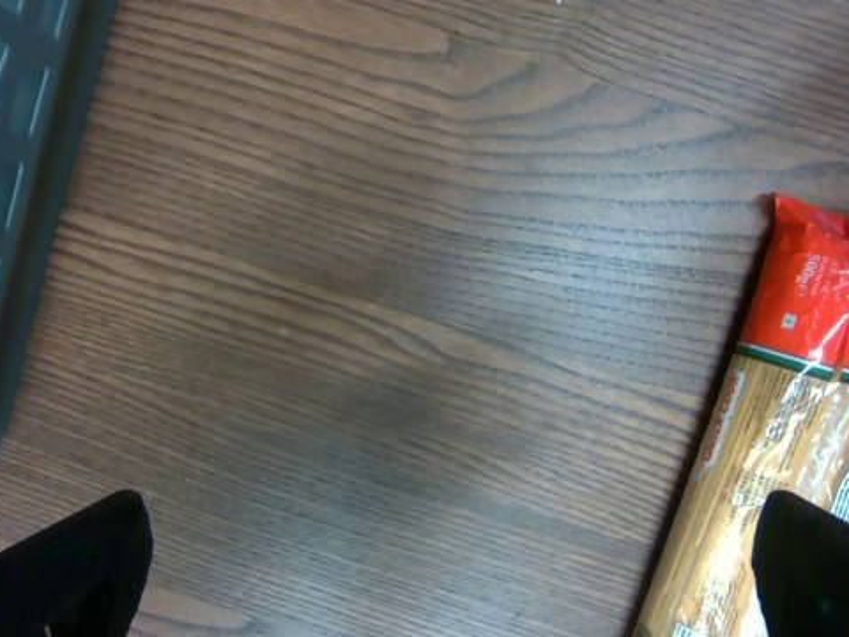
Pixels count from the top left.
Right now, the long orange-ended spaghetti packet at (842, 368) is twenty-one centimetres from the gripper tips.
